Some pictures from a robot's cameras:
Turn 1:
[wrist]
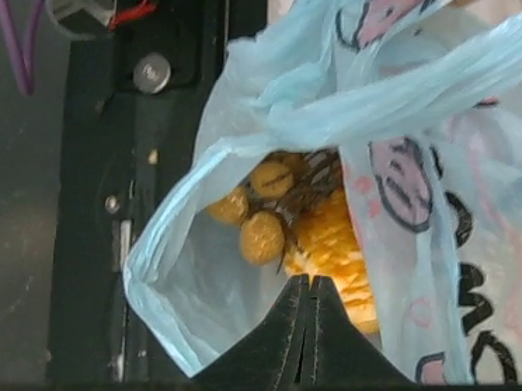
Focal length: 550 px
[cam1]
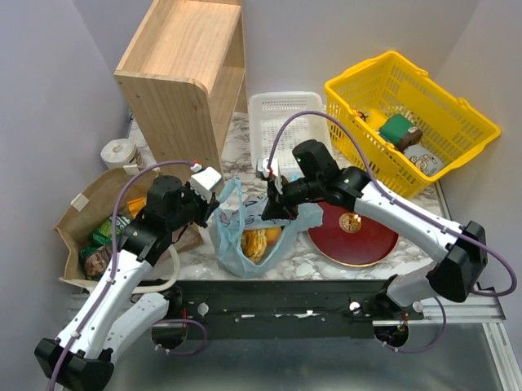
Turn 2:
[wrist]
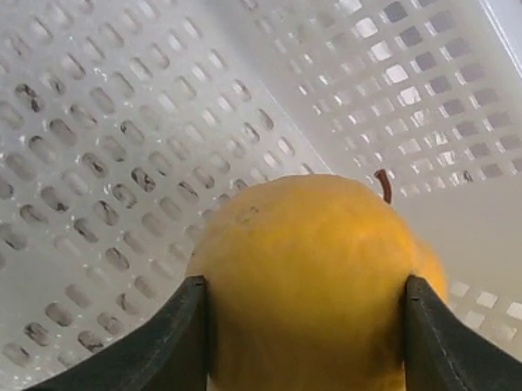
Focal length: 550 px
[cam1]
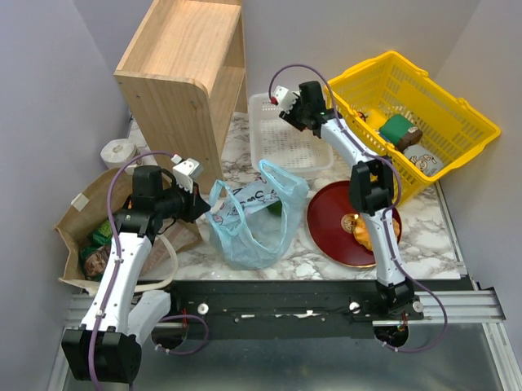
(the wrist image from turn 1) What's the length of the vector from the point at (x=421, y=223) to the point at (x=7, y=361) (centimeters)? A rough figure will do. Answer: 35 cm
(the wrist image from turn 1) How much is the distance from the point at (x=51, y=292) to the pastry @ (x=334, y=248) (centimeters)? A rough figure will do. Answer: 24 cm
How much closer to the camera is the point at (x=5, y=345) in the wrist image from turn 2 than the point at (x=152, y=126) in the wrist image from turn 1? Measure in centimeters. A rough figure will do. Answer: 22 cm
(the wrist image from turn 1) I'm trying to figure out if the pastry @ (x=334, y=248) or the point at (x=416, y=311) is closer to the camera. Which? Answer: the point at (x=416, y=311)
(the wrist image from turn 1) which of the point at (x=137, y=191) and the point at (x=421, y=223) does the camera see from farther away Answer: the point at (x=137, y=191)
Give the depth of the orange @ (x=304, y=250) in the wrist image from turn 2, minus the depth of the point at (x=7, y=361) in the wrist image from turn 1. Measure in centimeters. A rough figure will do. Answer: -30 cm
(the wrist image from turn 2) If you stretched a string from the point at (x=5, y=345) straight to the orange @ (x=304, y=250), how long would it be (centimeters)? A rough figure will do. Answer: 13 cm
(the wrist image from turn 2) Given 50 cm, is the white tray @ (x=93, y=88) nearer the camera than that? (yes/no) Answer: yes
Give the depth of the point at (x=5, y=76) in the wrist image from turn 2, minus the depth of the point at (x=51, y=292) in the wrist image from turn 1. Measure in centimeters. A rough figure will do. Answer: -22 cm
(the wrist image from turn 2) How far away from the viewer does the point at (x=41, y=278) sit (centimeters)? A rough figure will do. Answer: 21 cm
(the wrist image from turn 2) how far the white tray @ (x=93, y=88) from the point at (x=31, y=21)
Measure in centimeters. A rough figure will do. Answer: 3 cm
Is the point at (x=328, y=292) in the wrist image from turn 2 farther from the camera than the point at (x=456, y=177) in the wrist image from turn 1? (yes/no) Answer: no
